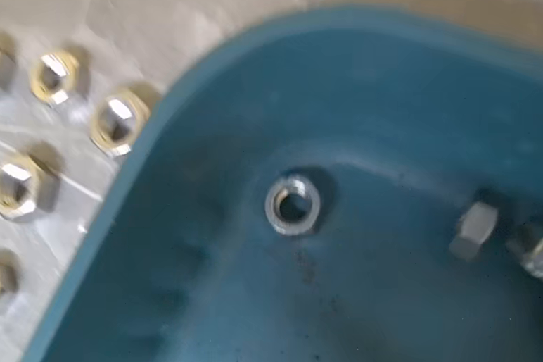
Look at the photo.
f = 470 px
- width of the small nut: 2 centimetres
